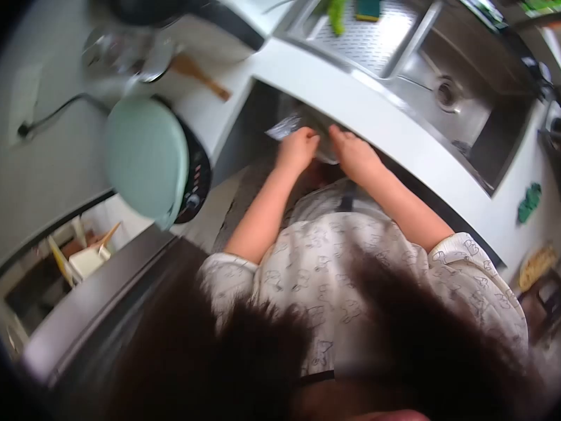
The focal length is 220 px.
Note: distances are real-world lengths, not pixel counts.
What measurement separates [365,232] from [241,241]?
0.204 m

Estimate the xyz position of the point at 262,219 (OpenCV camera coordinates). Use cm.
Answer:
(-3.2, 1.6, 37.7)

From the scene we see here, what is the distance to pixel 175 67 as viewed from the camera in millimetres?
404

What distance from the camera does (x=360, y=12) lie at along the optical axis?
0.343 m

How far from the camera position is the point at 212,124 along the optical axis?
1.450 ft

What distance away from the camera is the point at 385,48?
378mm

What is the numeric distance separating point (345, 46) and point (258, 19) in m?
0.226

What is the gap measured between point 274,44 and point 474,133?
685mm

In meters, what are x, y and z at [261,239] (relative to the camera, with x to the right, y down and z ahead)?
(-0.033, 0.050, 0.374)

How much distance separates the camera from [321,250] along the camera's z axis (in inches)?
10.97

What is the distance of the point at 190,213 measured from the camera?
50.3cm

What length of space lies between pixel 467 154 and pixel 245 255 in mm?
680

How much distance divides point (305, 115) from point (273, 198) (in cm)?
23.2

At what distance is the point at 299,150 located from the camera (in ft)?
1.306

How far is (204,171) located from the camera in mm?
451

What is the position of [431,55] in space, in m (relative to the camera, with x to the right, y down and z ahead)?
(0.460, -0.477, 0.413)

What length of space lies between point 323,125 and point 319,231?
281 mm

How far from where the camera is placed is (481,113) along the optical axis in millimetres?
435
